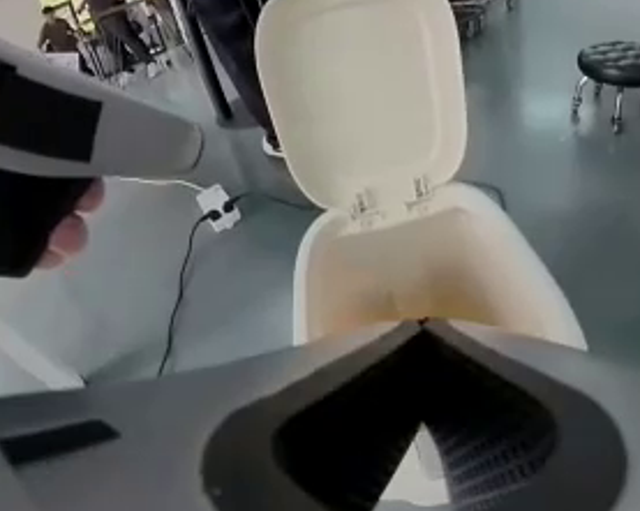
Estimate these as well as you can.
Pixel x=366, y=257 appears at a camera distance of 41.6 centimeters.
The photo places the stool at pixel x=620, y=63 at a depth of 70.0 centimeters.
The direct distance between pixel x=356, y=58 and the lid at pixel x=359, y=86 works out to 2.7 centimeters.
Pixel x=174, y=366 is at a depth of 84.3 centimeters.
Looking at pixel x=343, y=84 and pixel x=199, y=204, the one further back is pixel x=199, y=204.
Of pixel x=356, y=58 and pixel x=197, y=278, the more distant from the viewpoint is pixel x=197, y=278.
